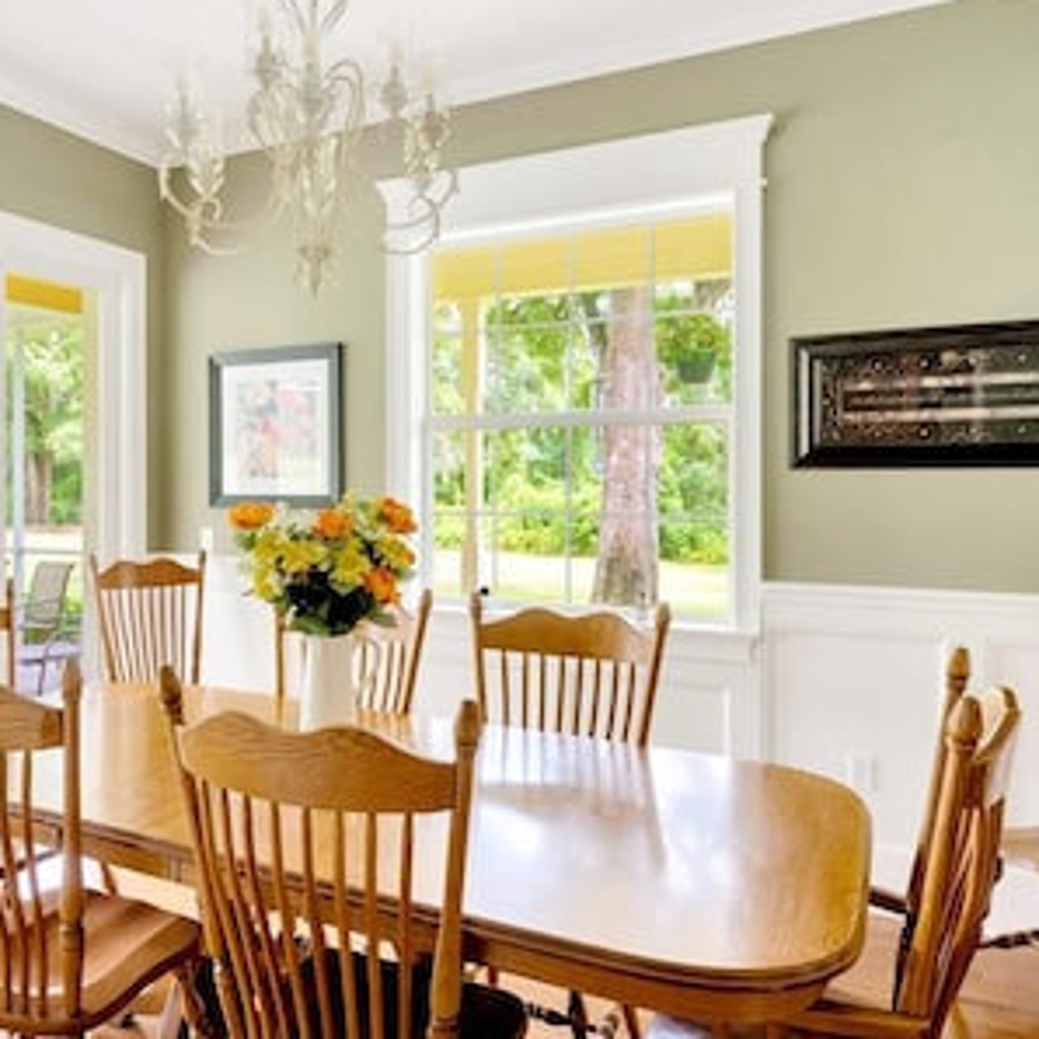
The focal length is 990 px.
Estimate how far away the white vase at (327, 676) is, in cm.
208.0
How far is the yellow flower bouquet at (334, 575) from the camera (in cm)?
201.8
